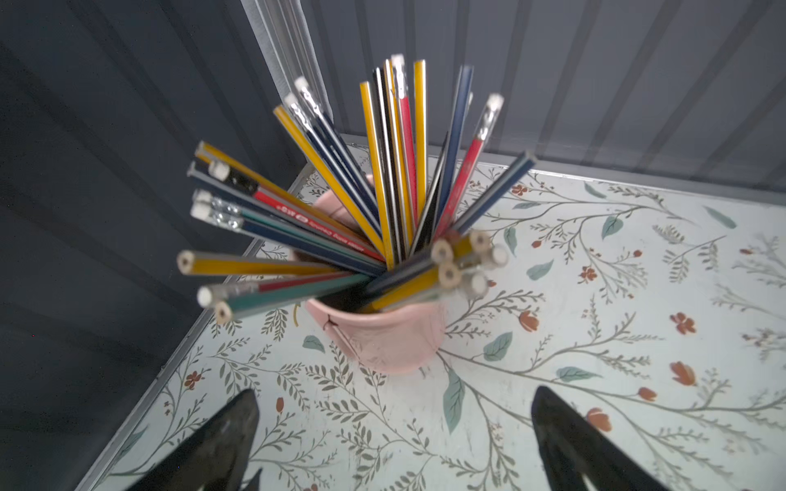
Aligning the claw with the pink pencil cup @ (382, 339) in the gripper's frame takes 4 millimetres to the left and 26 millimetres down.
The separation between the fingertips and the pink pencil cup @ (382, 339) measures 61 millimetres.
